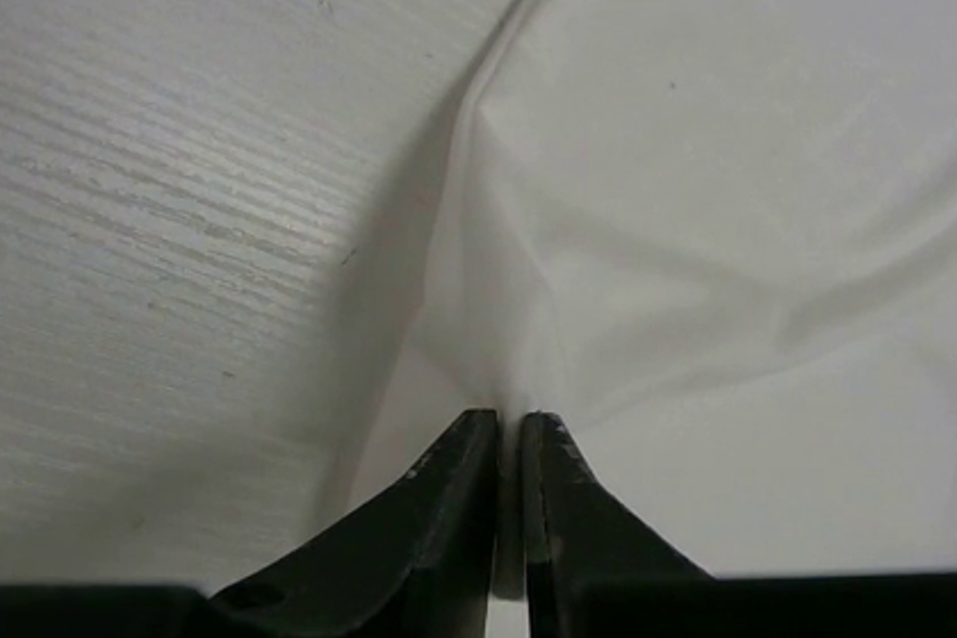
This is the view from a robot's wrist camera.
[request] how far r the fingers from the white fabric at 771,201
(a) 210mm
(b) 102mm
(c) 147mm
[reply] c
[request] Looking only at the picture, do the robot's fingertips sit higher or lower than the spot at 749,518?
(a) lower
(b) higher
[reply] b
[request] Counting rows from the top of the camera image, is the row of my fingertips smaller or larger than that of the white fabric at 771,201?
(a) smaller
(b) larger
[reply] b
